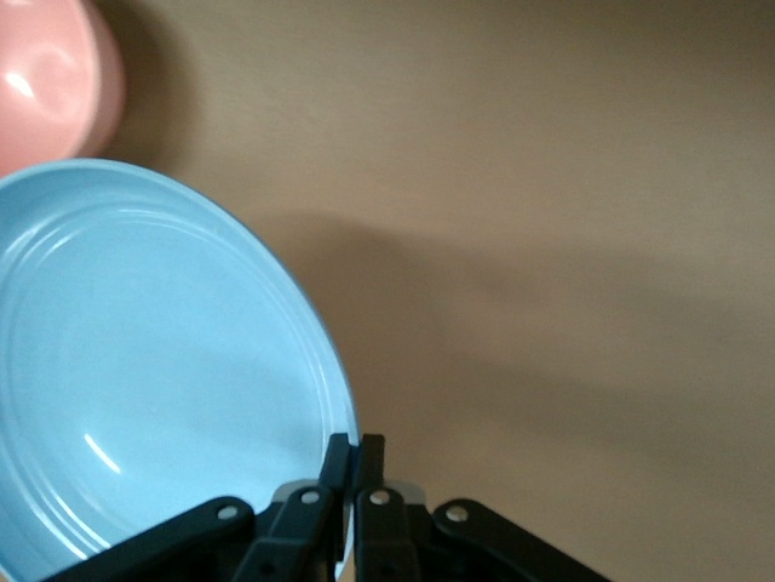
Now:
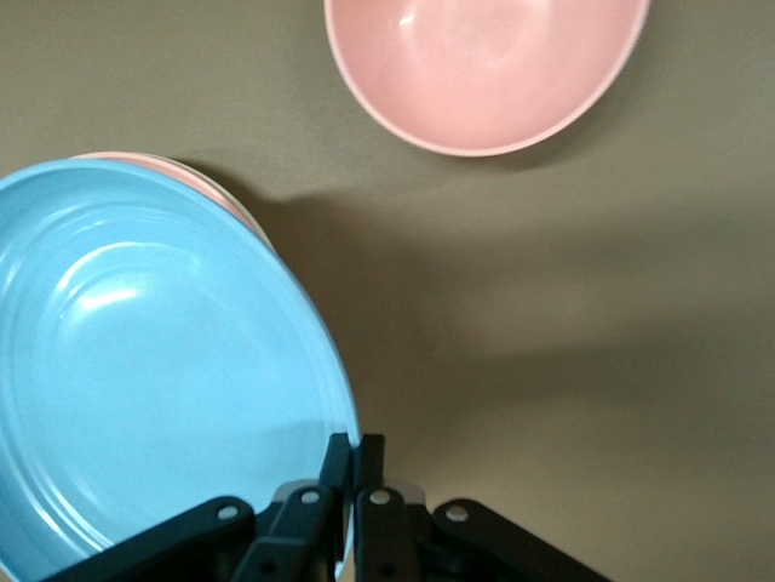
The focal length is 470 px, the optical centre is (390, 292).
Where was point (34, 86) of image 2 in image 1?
out of view
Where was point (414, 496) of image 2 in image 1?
on the gripper
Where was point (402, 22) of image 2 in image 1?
out of view
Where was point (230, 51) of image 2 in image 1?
out of view
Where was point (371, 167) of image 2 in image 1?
out of view
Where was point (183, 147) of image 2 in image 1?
out of view
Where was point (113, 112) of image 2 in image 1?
out of view
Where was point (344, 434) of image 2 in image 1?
on the gripper
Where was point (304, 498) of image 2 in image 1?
on the gripper
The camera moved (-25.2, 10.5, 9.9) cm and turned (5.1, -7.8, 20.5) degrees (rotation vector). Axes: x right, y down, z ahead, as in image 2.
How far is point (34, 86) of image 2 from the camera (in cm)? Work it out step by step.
Match in image 1: out of view, so can't triangulate
Depth ≈ 29.0 cm
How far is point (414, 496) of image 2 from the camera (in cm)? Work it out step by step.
Match in image 1: it moves with the camera, so can't triangulate
Depth ≈ 13.9 cm
